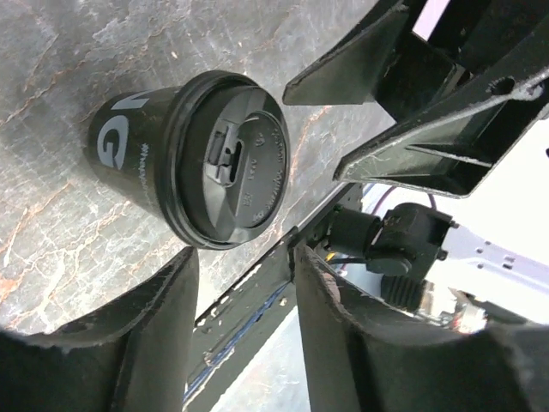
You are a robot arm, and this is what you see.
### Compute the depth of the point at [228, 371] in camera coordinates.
about 403 millimeters

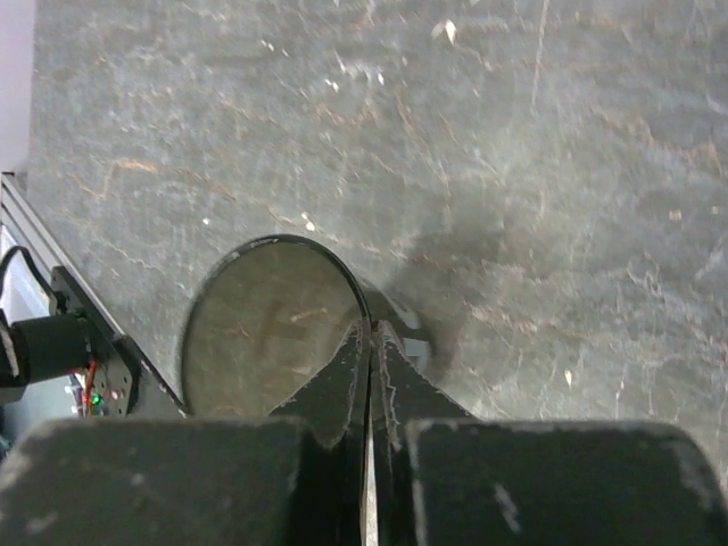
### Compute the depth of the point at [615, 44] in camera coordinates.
about 175 millimeters

